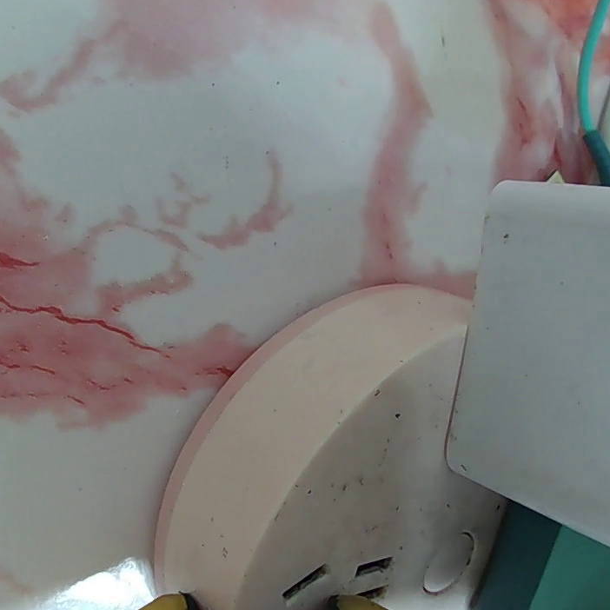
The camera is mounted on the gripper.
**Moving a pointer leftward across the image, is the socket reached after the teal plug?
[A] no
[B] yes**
B

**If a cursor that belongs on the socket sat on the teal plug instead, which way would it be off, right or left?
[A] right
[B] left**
A

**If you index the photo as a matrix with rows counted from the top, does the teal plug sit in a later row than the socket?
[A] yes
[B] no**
A

